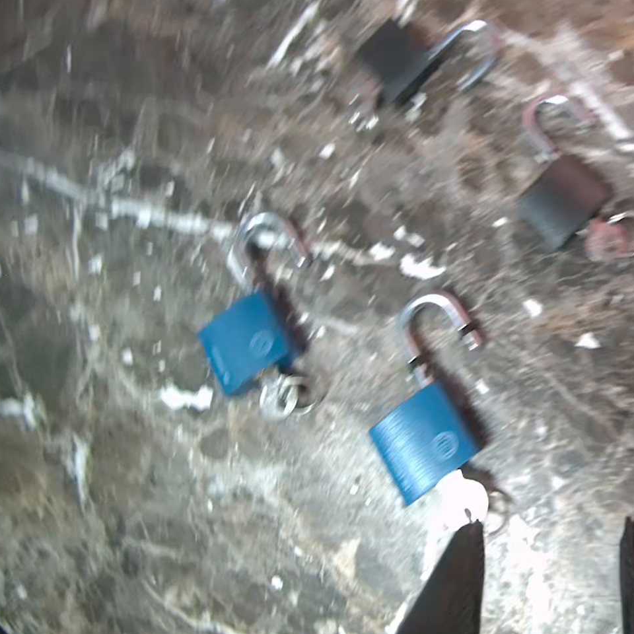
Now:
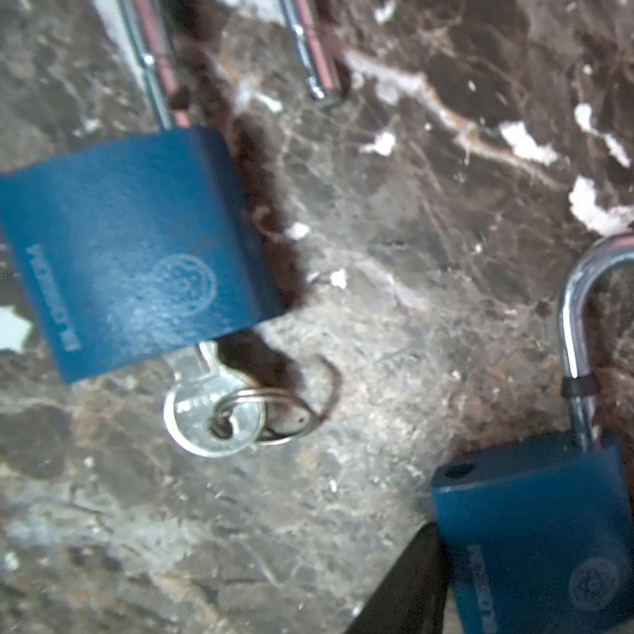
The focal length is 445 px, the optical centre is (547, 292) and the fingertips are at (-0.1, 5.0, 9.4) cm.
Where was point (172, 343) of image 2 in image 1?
[260, 367]
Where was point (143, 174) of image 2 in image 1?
[244, 309]
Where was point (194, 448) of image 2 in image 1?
[273, 414]
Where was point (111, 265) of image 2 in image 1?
[237, 344]
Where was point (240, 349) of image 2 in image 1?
[288, 374]
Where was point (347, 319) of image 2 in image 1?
[326, 348]
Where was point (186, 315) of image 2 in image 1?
[264, 354]
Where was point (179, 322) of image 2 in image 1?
[262, 358]
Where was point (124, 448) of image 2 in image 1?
[249, 436]
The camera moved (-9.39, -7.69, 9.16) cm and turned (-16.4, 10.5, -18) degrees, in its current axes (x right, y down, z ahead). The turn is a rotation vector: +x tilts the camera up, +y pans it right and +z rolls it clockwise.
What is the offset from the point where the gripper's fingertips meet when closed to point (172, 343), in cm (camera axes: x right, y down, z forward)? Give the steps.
Same point in image 1: (260, 367)
Lens distortion: small
Without the rotation = (260, 367) rotated by (16.4, -10.5, 18) degrees = (129, 118)
Parallax in y = 118 - 343 = -225 px
Pixels from centre = 118 - 292 = -174 px
Depth = (focal length * move down - pixels from centre * move ahead) / parallax = (445 * (-7.69) - (-174) * 9.16) / (-225) = (-3422.05 - (-1593.84)) / (-225) = -1828.21 / (-225) = 8.1 cm
Right of the camera = (x - centre x) * depth / focal length = (172 - 547) * 8.1 / 445 = -6.8 cm
Down from the camera = (y - centre y) * depth / focal length = (343 - 292) * 8.1 / 445 = 0.9 cm
Offset = (right, down, depth) - fingertips = (-6.8, 0.9, 8.1) - (-0.1, 5.0, 9.4) = (-6.7, -4.1, -1.3) cm
Between the fingers? no
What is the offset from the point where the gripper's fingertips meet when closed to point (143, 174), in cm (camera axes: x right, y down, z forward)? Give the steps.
Same point in image 1: (244, 309)
Lens distortion: small
Without the rotation = (244, 309) rotated by (16.4, -10.5, 18) degrees = (113, 38)
Parallax in y = 38 - 174 = -136 px
Pixels from centre = 38 - 292 = -254 px
Depth = (focal length * move down - pixels from centre * move ahead) / parallax = (445 * (-7.69) - (-254) * 9.16) / (-136) = (-3422.05 - (-2326.64)) / (-136) = -1095.41 / (-136) = 8.1 cm
Right of the camera = (x - centre x) * depth / focal length = (143 - 547) * 8.1 / 445 = -7.4 cm
Down from the camera = (y - centre y) * depth / focal length = (174 - 292) * 8.1 / 445 = -2.1 cm
Offset = (right, down, depth) - fingertips = (-7.4, -2.1, 8.1) - (-0.1, 5.0, 9.4) = (-7.3, -7.1, -1.3) cm
Between the fingers? no
